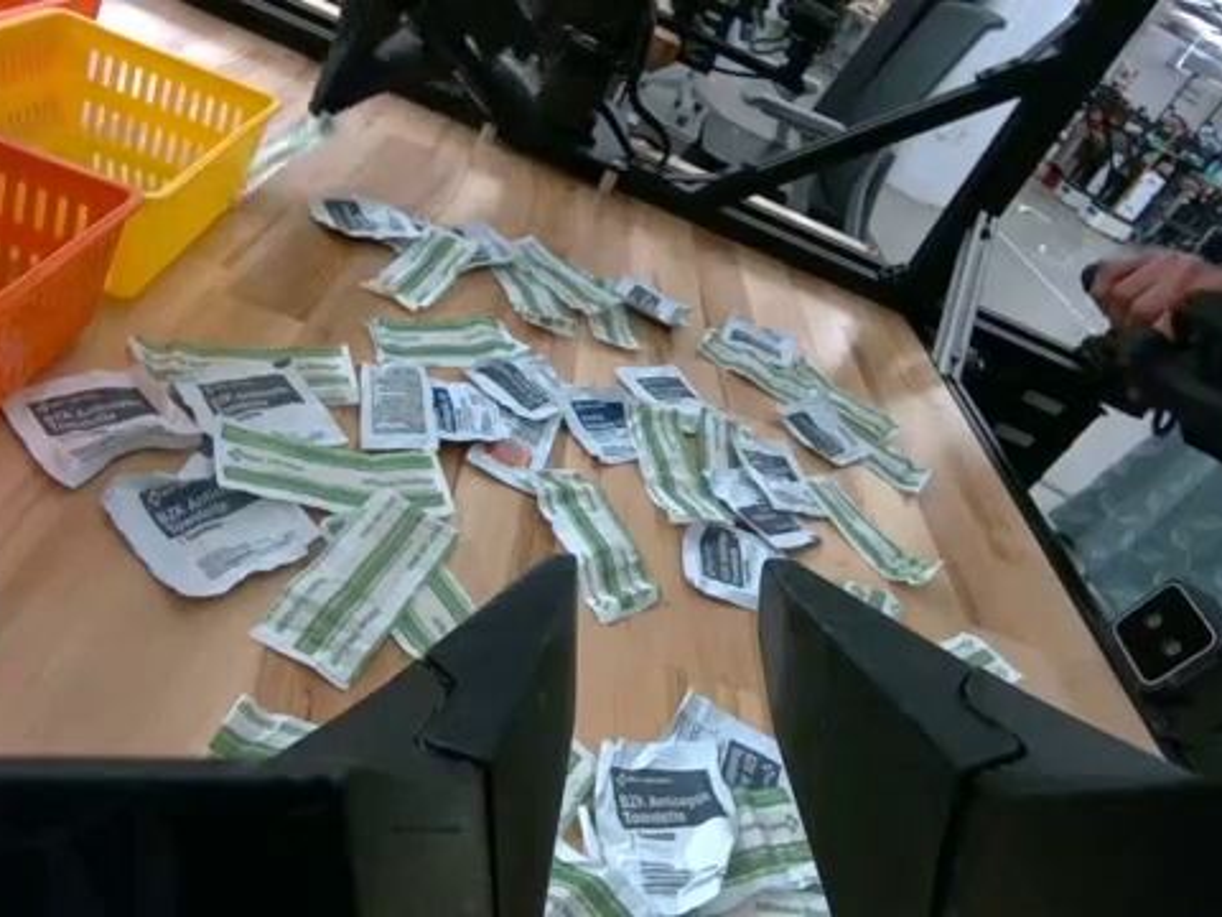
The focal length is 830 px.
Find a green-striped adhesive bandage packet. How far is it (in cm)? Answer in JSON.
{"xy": [324, 625], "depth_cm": 26.7}
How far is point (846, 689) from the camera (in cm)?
7.8
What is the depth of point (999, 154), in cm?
70.5
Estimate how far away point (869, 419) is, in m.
0.57
